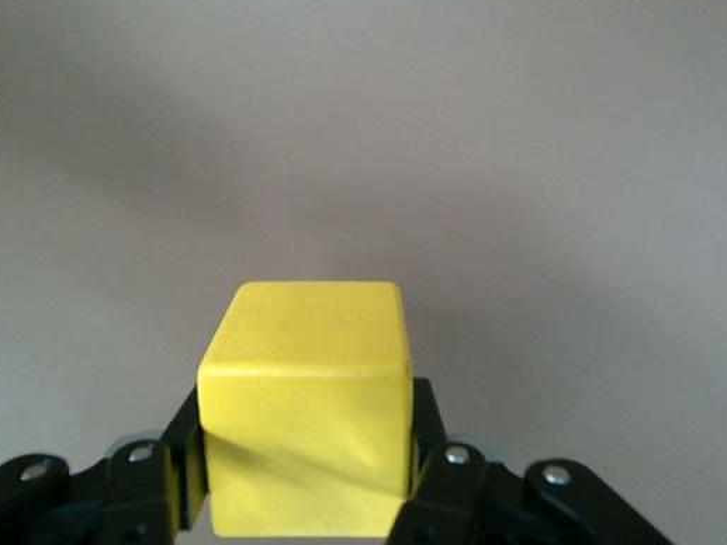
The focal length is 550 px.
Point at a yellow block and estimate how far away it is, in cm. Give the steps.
Pixel: (304, 377)
Edges: (200, 409), (411, 409)
Apparent size = 411 - 200 = 211 px
True size ~ 4.7 cm
Distance = focal length * true size / apparent size = 550 * 4.7 / 211 = 12.3 cm
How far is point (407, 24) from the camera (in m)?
0.28
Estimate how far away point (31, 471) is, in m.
0.11
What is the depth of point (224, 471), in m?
0.12
